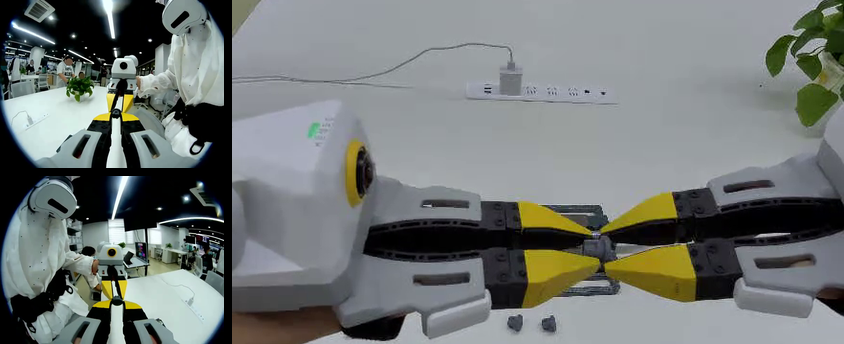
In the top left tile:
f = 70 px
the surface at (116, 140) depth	30.9 centimeters
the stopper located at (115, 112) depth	11.4 centimeters
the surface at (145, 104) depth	263.3 centimeters
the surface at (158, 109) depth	184.8 centimeters
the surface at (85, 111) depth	58.8 centimeters
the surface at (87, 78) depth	77.9 centimeters
